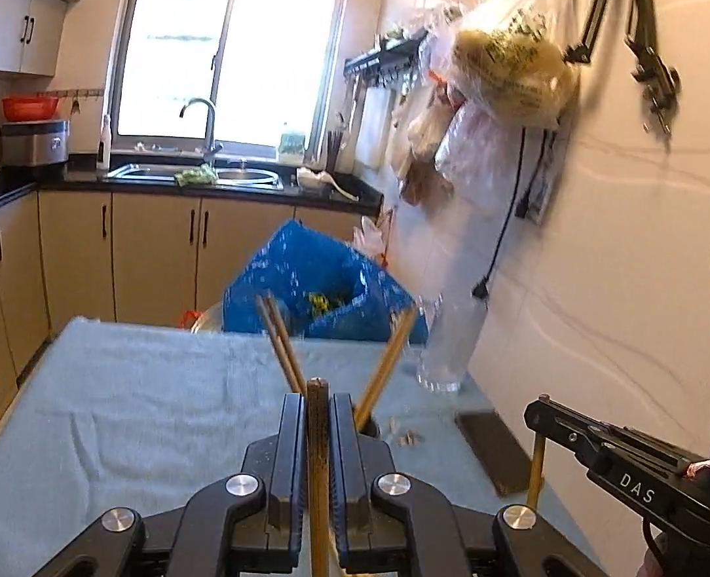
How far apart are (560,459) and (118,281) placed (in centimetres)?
163.5

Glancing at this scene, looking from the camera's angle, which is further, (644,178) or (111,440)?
(644,178)

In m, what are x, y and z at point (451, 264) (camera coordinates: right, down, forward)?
(0.255, -0.063, 1.043)

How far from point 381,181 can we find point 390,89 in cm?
39.3

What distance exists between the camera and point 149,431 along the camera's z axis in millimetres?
412

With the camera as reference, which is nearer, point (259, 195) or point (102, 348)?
point (102, 348)

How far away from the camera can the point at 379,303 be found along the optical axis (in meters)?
0.835

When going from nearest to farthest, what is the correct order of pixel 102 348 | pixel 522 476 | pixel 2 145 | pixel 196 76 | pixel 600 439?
1. pixel 600 439
2. pixel 522 476
3. pixel 102 348
4. pixel 2 145
5. pixel 196 76

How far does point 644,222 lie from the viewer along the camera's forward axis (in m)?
0.479

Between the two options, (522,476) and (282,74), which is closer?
(522,476)

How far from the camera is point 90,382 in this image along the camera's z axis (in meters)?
0.450

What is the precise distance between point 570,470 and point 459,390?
9.97 inches

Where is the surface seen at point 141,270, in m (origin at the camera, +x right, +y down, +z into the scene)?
(-0.861, -0.077, 1.471)

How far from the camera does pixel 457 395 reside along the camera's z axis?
0.635 metres

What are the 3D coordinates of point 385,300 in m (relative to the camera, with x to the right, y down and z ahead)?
(0.067, 0.026, 0.883)

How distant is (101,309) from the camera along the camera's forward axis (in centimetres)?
149.4

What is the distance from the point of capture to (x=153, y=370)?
51.4cm

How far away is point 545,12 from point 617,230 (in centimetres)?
39.7

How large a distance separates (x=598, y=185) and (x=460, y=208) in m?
0.462

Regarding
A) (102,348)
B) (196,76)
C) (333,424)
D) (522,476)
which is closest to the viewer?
(333,424)

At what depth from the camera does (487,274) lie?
0.843 metres

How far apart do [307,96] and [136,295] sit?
1315 mm

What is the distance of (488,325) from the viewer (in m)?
0.857
